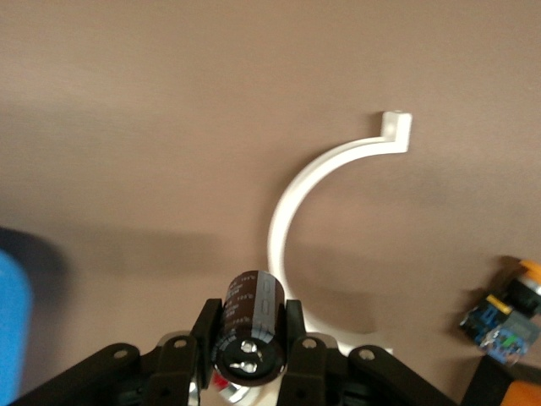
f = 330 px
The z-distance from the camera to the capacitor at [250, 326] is 12cm.
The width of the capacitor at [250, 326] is 3cm.
